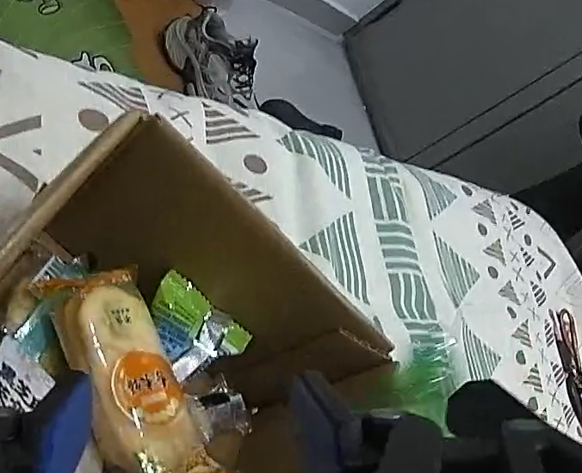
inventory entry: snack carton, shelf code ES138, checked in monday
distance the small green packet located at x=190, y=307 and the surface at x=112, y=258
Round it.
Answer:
Approx. 0.04 meters.
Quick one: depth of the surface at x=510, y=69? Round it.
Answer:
Approx. 1.42 meters.
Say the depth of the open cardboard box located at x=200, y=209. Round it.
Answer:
Approx. 0.25 meters.
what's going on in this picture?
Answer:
a cardboard box with wrapped snacks in it sits on a white cloth with green and grey patterns, with shoes on the floor behind.
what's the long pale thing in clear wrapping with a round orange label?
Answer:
it looks like a packaged bread or pastry.
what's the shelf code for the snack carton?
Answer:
the shelf code is ES138.
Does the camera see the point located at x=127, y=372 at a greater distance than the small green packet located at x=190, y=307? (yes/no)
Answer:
No.
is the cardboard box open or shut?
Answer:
it's open, you can see right into it.
